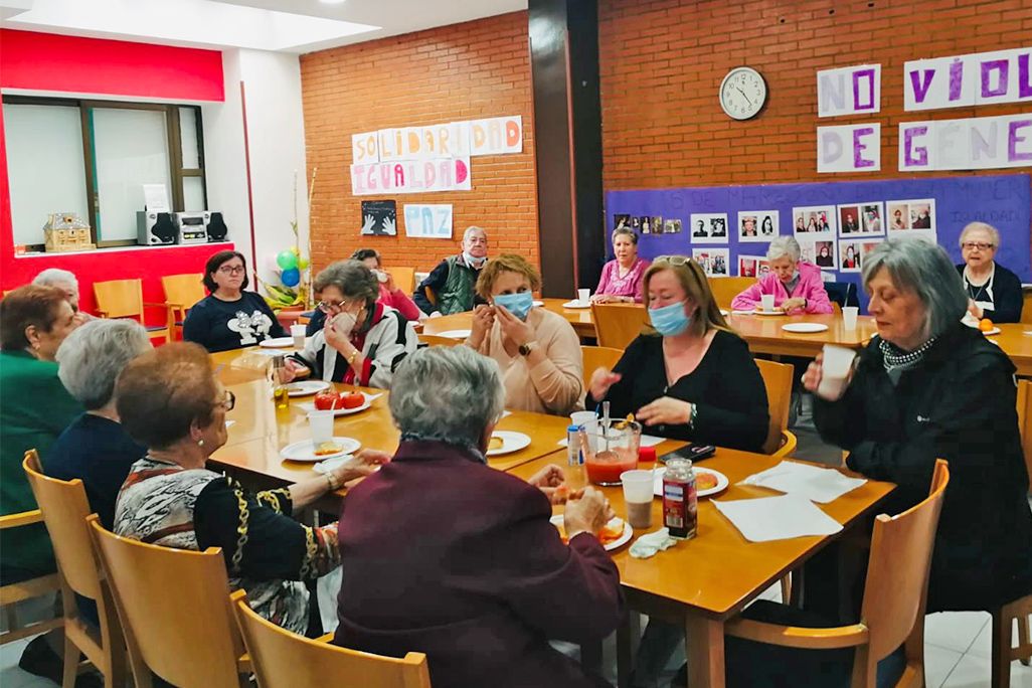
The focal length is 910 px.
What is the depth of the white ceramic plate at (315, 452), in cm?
288.3
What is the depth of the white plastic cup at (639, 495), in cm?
211.5
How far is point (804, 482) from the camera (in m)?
2.39
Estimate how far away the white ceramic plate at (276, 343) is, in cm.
511.7
